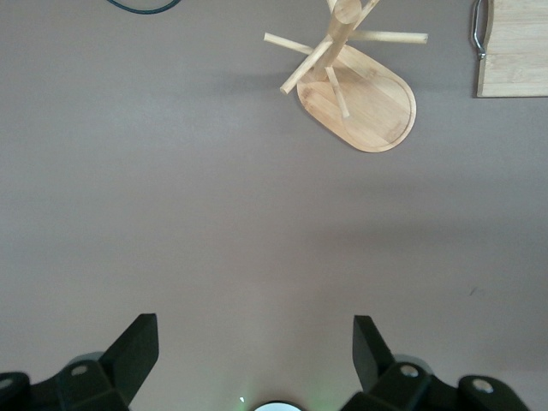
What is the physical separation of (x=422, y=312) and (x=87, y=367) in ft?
2.171

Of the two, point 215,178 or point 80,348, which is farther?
point 80,348

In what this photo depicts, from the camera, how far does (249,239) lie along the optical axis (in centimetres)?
63.3

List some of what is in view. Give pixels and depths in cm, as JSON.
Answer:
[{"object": "rack", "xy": [360, 86], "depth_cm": 56.3}]

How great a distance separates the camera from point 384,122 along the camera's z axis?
22.55 inches

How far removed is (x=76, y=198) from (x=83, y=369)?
2.034 ft

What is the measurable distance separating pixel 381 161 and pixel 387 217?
0.345 ft

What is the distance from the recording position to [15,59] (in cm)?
58.4

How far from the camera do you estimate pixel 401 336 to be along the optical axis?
0.661m

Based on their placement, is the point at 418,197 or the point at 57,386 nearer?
the point at 57,386

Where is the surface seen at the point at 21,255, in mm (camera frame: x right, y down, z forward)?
(-509, 93, 657)

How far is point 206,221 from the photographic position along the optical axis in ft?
2.065

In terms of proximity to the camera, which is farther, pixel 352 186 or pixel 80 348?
pixel 80 348

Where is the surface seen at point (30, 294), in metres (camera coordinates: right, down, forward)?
(-0.504, 0.176, 0.673)

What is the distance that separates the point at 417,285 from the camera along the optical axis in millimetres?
639

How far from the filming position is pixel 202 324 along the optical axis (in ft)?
2.206

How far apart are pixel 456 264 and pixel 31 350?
0.889 meters

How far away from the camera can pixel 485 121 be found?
57.5 centimetres
